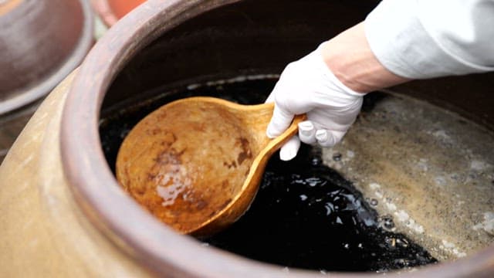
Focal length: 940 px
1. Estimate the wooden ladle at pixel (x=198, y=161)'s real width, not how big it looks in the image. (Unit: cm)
It's about 15.1cm across.
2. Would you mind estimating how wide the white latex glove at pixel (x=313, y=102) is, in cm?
Close to 9.5cm.
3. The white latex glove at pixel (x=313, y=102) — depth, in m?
0.980m or so.
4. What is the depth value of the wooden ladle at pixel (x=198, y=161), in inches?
I'd estimate 42.2in.
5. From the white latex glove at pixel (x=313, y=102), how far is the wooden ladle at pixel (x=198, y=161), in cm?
It comes to 16.7cm.
